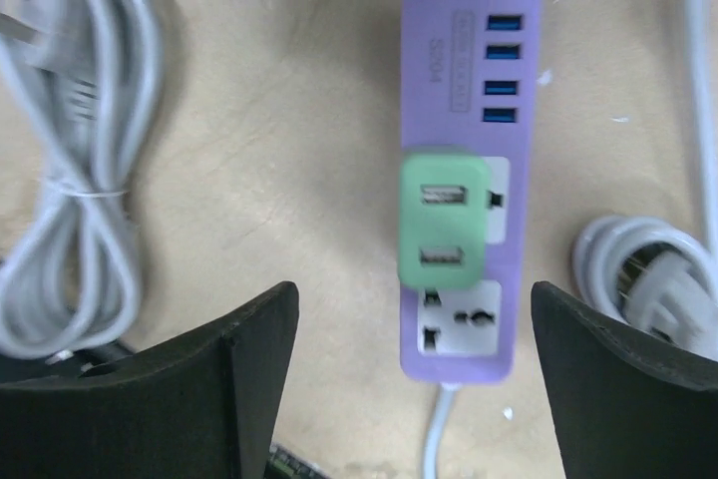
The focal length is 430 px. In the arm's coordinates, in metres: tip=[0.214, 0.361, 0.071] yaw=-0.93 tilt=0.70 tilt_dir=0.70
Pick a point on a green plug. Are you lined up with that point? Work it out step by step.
Green plug: pixel (444, 220)
Where the gripper would land if lowered vertically: (415, 288)
Offset right in the image ≈ 0.010 m
Offset up in the image ≈ 0.026 m
Image right, in the arm's axes = (cos(yaw), sin(yaw)) = (cos(-0.93), sin(-0.93)) = (0.598, -0.802)
Image up, in the arm's axes = (-sin(yaw), cos(yaw)) = (0.802, 0.598)
Move = offset right × image right + offset up × image up = 0.010 × (0.598, -0.802) + 0.026 × (0.802, 0.598) = (0.027, 0.008) m
Target = tip + move = (0.214, 0.361) + (0.027, 0.008) = (0.241, 0.369) m
Distance to move = √(0.027² + 0.008²) = 0.028 m
Lined up (within 0.02 m)? 0.028 ≥ 0.02, so no
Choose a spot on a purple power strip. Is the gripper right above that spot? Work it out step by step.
Purple power strip: pixel (458, 110)
Where the gripper would land if lowered vertically: (415, 288)
Offset right in the image ≈ 0.015 m
Offset up in the image ≈ 0.061 m
Image right, in the arm's axes = (cos(yaw), sin(yaw)) = (cos(-0.93), sin(-0.93)) = (0.598, -0.802)
Image up, in the arm's axes = (-sin(yaw), cos(yaw)) = (0.802, 0.598)
Move = offset right × image right + offset up × image up = 0.015 × (0.598, -0.802) + 0.061 × (0.802, 0.598) = (0.058, 0.024) m
Target = tip + move = (0.214, 0.361) + (0.058, 0.024) = (0.272, 0.385) m
Distance to move = √(0.058² + 0.024²) = 0.063 m
Lined up (within 0.02 m)? 0.063 ≥ 0.02, so no
